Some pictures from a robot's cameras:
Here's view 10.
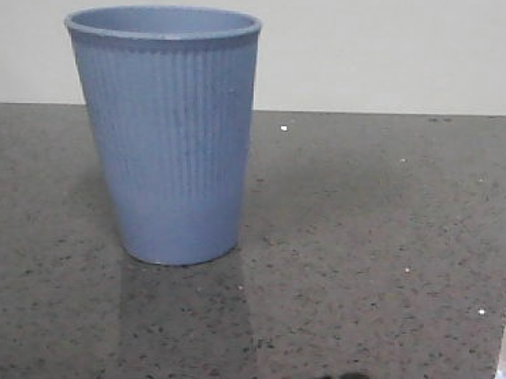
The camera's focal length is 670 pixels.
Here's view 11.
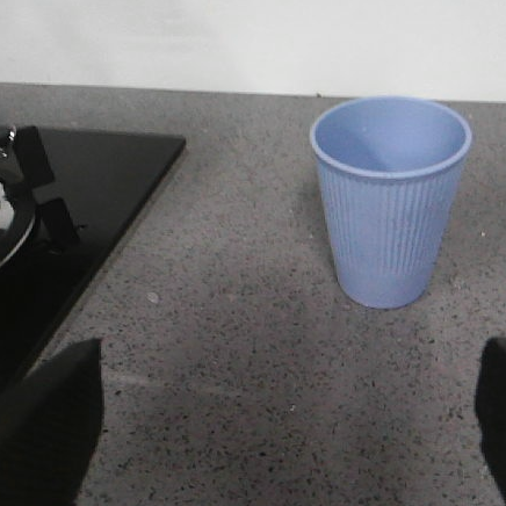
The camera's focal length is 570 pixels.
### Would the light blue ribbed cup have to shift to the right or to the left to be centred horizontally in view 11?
left

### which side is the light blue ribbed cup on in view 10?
left

